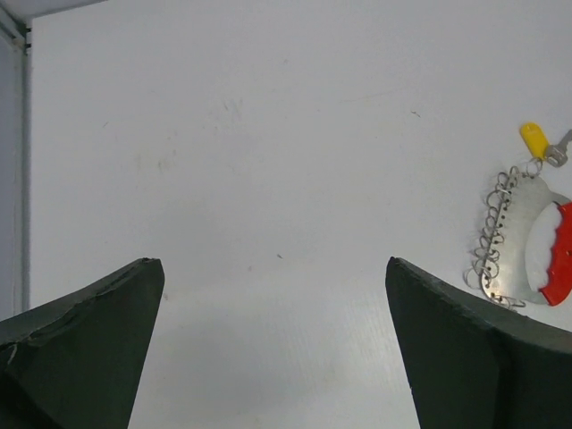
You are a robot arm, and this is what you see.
### Taking depth into account, what's the distance between the spot at (421, 341) and the spot at (514, 396), in inches? Answer in JSON.
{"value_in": 1.7}

### How far is the spot at (421, 341) from where the picture was taken, in inches? Answer in JSON.
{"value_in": 4.4}

### Report the depth difference of the spot at (255, 29) with respect to the spot at (514, 396). (in inches) Answer in JSON.
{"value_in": 18.2}

### depth check: the spot at (158, 25) vs the spot at (195, 279), which is farther
Answer in JSON.
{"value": "spot at (158, 25)"}

### Depth of the spot at (557, 37) from the viewer, in inches? Answer in JSON.
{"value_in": 18.6}

